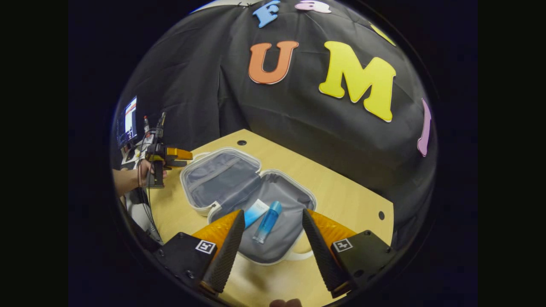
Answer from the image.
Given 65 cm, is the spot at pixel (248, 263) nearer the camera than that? yes
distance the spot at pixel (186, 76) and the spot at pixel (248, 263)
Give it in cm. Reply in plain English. ~99.6 cm
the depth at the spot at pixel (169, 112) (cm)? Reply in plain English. Its depth is about 66.7 cm.
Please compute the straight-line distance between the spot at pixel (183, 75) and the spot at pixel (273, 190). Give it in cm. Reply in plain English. Somewhere around 86.0 cm.
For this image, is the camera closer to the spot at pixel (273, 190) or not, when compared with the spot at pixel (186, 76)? yes
